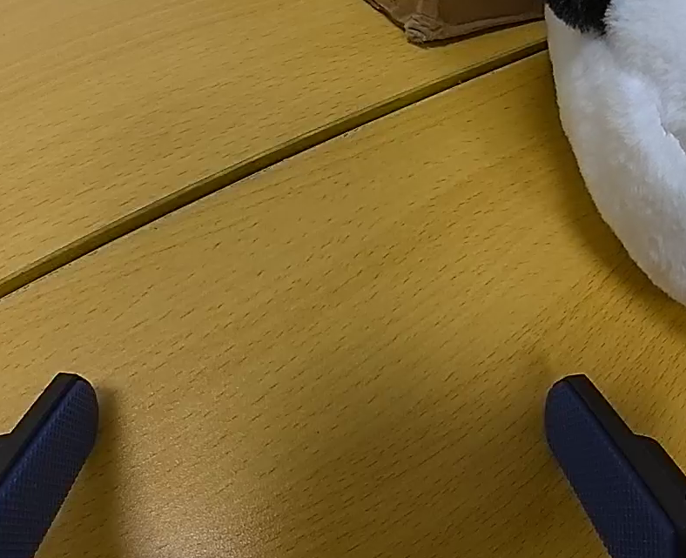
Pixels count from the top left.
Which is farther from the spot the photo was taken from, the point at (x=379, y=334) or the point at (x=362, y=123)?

point at (x=362, y=123)

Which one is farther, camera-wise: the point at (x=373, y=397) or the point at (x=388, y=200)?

point at (x=388, y=200)

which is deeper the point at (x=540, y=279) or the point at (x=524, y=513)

point at (x=540, y=279)

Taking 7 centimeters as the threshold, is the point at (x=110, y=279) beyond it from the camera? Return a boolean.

true

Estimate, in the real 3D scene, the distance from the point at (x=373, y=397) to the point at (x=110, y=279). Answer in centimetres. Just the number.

7.6

